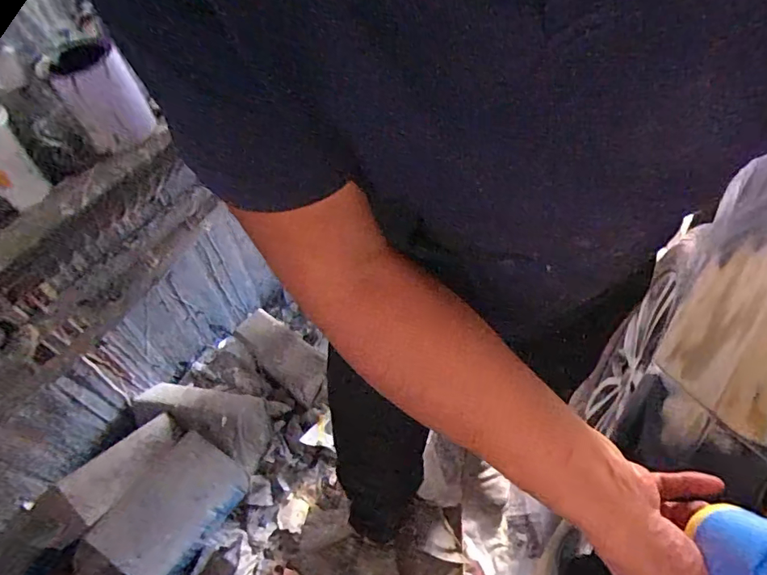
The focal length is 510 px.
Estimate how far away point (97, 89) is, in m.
0.685
